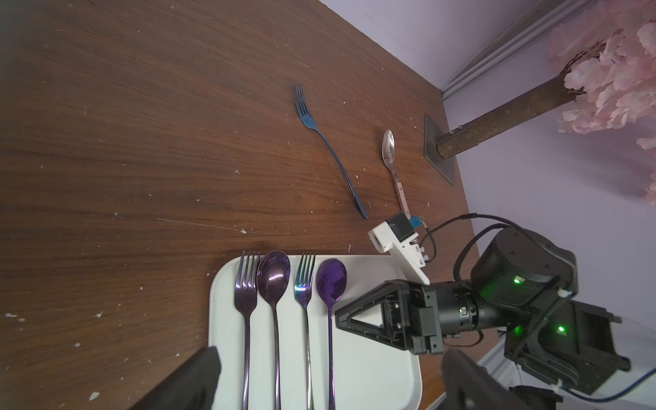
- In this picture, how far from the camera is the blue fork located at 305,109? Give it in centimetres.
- 39.2 cm
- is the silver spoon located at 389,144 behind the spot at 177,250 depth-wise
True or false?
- true
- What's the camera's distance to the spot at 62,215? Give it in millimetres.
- 190 mm
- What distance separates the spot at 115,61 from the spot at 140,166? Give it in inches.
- 4.6 in
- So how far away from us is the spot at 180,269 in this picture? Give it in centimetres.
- 23.0 cm
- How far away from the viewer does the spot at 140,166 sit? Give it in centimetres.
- 23.4 cm
